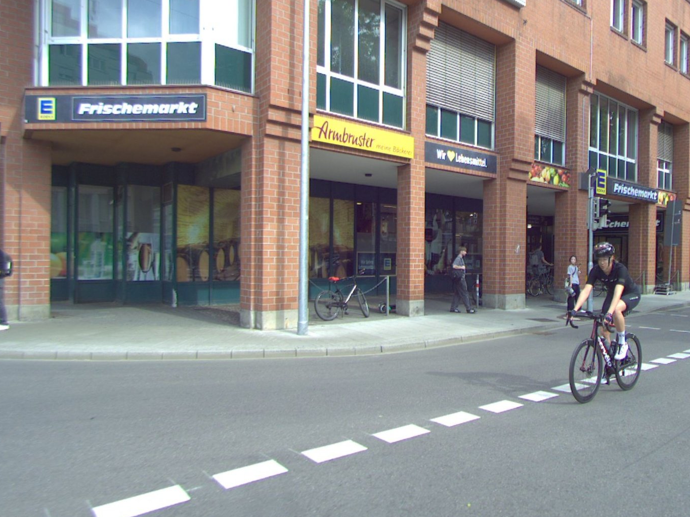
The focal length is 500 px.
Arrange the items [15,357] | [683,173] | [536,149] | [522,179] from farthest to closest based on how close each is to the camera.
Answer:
[683,173]
[536,149]
[522,179]
[15,357]

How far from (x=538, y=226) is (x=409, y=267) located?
18827 mm

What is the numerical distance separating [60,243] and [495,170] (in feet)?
39.4

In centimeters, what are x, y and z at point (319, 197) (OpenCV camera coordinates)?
(-75, -177, 1531)

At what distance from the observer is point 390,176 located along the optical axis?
14443 mm

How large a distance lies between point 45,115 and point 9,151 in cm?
149

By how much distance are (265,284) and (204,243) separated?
14.0ft

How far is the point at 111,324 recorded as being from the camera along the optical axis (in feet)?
33.7

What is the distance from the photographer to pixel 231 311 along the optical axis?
1219cm

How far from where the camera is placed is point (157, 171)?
532 inches

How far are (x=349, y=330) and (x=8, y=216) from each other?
717 cm

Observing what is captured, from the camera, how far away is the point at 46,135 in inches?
407

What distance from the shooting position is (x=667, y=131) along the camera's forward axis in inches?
845

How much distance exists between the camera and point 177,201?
42.3 feet

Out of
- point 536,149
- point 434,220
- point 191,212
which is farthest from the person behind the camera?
point 434,220

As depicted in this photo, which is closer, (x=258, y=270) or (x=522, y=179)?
(x=258, y=270)

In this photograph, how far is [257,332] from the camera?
30.9 feet

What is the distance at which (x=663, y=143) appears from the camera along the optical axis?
73.3 feet

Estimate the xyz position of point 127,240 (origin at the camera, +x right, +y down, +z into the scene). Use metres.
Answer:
(-5.47, -0.44, 13.16)

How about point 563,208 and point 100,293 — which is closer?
point 100,293

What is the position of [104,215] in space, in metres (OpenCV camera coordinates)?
(-6.28, -1.10, 13.72)

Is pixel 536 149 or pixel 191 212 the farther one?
pixel 536 149

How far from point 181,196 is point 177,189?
0.59 feet
